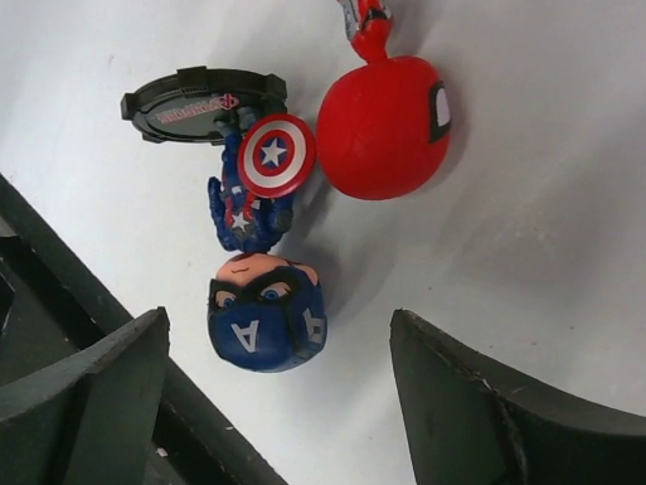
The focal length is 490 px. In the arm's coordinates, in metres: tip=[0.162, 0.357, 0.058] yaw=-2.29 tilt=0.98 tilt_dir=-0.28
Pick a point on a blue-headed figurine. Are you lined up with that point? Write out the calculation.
Blue-headed figurine: pixel (258, 287)
Where the gripper would land if it went straight down: (289, 318)
Error right in the picture ≈ -0.011 m
Error up in the picture ≈ 0.009 m
Picture right, in the arm's axes = (cos(yaw), sin(yaw)) = (cos(-2.29), sin(-2.29)) = (-0.659, -0.752)
Picture up, in the arm's axes = (-sin(yaw), cos(yaw)) = (0.752, -0.659)
Move = error right × picture right + error up × picture up = -0.011 × (-0.659, -0.752) + 0.009 × (0.752, -0.659) = (0.014, 0.002) m
New position = tip + move = (0.162, 0.357) + (0.014, 0.002) = (0.176, 0.359) m
Distance to move = √(0.014² + 0.002²) = 0.014 m
Lined up (within 0.02 m)? 0.014 < 0.02, so yes
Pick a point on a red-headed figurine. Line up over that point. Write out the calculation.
Red-headed figurine: pixel (384, 124)
Where the gripper would land if it went straight down: (289, 318)
Error right in the picture ≈ 0.031 m
Error up in the picture ≈ 0.056 m
Picture right, in the arm's axes = (cos(yaw), sin(yaw)) = (cos(-2.29), sin(-2.29)) = (-0.659, -0.752)
Picture up, in the arm's axes = (-sin(yaw), cos(yaw)) = (0.752, -0.659)
Move = error right × picture right + error up × picture up = 0.031 × (-0.659, -0.752) + 0.056 × (0.752, -0.659) = (0.022, -0.060) m
New position = tip + move = (0.162, 0.357) + (0.022, -0.060) = (0.184, 0.297) m
Distance to move = √(0.022² + (-0.060)²) = 0.064 m
Lined up before the move (within 0.02 m)? 0.064 ≥ 0.02, so no
